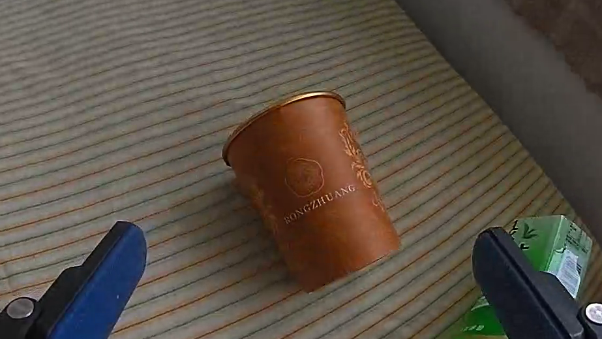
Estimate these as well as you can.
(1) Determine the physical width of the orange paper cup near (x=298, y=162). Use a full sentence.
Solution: The true width of the orange paper cup near (x=298, y=162) is 5.6 cm.
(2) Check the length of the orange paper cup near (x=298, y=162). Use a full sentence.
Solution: The longest visible dimension of the orange paper cup near (x=298, y=162) is 8.3 cm.
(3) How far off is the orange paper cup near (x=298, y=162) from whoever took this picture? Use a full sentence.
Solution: The picture puts the orange paper cup near (x=298, y=162) at a depth of 17.8 cm.
